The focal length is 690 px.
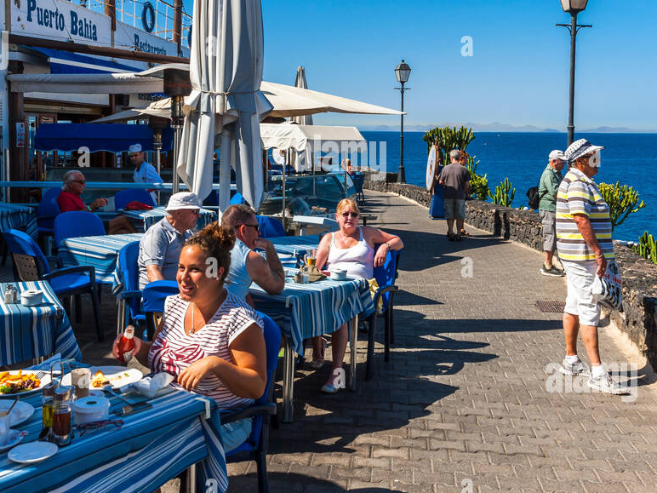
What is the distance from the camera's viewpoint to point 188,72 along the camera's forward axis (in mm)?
8314

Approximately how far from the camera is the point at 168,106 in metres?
11.2

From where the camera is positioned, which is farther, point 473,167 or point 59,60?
point 473,167

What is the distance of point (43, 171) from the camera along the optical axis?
15876mm

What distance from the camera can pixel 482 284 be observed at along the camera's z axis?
935cm

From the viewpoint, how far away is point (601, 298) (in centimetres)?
531

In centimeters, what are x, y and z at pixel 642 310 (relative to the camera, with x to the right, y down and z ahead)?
(283, 57, 619)

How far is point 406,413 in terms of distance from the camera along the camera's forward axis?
4.87 meters

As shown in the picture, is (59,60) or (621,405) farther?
(59,60)

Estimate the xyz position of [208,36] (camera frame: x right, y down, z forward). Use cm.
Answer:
(-108, -188, 605)

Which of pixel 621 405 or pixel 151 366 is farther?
pixel 621 405

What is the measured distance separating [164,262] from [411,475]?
2.42m

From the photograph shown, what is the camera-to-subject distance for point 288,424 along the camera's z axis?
4616 millimetres

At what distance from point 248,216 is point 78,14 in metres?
14.8

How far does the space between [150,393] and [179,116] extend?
6.72 meters

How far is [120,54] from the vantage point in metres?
13.0

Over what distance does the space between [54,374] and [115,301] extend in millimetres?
5051

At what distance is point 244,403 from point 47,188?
856 centimetres

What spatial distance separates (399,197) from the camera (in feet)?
81.0

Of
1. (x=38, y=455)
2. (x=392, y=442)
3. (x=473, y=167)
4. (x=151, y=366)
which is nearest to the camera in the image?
(x=38, y=455)

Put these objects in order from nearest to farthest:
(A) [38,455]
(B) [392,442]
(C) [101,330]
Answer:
1. (A) [38,455]
2. (B) [392,442]
3. (C) [101,330]

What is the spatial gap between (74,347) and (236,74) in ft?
9.15

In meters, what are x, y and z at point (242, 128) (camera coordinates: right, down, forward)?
(-0.79, -1.09, 6.26)
